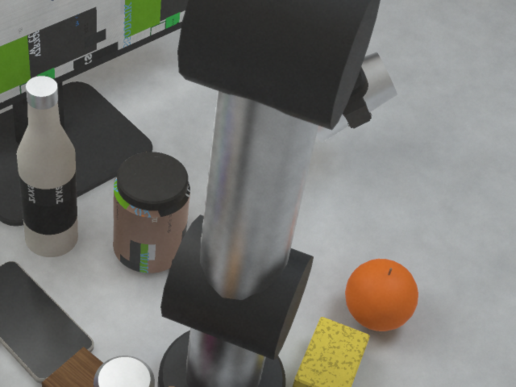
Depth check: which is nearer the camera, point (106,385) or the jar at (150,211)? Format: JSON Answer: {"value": "point (106,385)"}
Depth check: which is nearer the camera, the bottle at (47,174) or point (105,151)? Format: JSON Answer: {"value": "bottle at (47,174)"}
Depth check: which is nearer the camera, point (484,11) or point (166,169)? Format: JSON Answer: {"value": "point (166,169)"}
